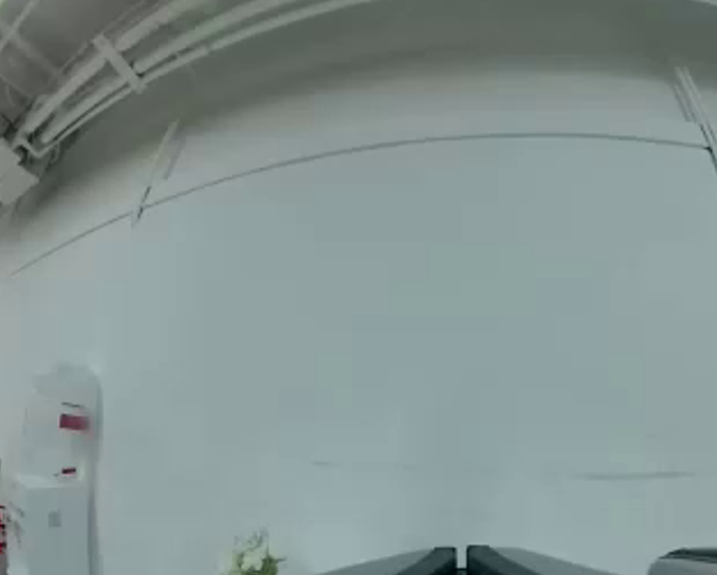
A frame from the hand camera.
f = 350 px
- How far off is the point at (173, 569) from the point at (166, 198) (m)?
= 1.53
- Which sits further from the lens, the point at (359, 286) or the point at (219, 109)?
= point at (219, 109)
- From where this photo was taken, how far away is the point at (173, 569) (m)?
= 0.88
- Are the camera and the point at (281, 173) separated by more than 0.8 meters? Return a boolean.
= True
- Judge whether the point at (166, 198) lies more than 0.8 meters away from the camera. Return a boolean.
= True
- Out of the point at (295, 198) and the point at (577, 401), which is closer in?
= point at (577, 401)
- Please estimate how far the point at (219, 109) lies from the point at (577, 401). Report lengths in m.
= 2.17
